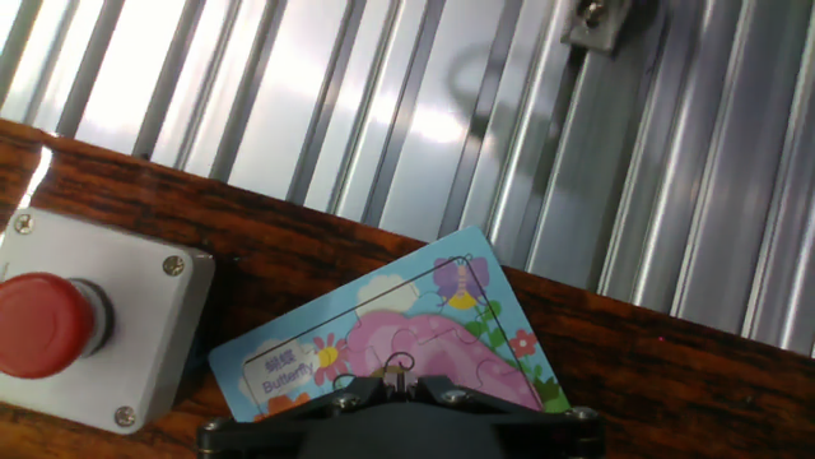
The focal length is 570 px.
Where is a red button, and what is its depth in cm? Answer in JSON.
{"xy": [46, 313], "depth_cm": 18.7}
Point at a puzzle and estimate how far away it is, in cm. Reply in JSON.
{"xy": [425, 318], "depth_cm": 28.3}
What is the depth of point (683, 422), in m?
0.289
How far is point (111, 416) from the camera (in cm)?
21.2
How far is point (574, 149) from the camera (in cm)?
30.2
